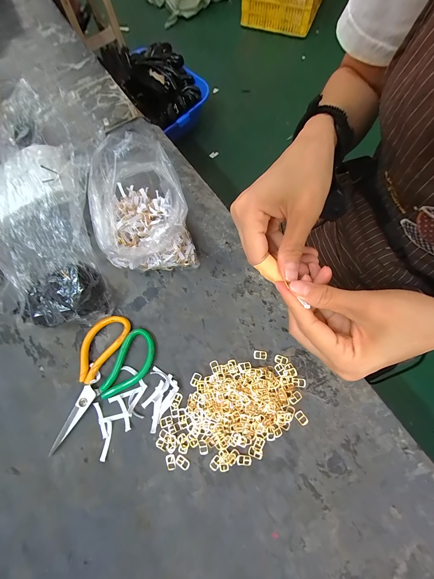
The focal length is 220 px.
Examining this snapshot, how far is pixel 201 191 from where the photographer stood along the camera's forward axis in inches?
15.34

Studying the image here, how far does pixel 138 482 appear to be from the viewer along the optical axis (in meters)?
0.274

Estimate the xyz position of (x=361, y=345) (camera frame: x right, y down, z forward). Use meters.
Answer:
(0.103, 0.041, 0.157)

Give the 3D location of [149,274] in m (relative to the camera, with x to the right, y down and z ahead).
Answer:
(-0.108, -0.022, 0.358)

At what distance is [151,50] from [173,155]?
48.08 inches

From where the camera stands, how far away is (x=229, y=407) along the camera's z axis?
29.1cm

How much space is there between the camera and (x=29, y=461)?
0.286m

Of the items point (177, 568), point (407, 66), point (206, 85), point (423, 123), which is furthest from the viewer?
point (206, 85)

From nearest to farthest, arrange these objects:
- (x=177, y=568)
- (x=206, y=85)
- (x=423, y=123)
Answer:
(x=423, y=123)
(x=177, y=568)
(x=206, y=85)

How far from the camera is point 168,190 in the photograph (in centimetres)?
32.9

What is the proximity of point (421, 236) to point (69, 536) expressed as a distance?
0.538 m

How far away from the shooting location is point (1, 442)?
29.5cm

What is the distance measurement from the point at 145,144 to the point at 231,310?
0.249 meters

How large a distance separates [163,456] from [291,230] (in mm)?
313

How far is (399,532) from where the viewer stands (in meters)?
0.248

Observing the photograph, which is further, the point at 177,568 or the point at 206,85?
the point at 206,85

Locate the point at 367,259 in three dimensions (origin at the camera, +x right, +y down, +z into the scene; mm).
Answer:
(207, -40, 309)

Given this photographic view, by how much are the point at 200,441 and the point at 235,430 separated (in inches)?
1.89

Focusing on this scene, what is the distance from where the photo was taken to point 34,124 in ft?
0.915

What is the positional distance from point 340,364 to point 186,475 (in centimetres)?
25.5

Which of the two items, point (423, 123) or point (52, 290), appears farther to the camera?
point (52, 290)

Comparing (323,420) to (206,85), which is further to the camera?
(206,85)

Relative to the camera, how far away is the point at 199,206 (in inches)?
15.12
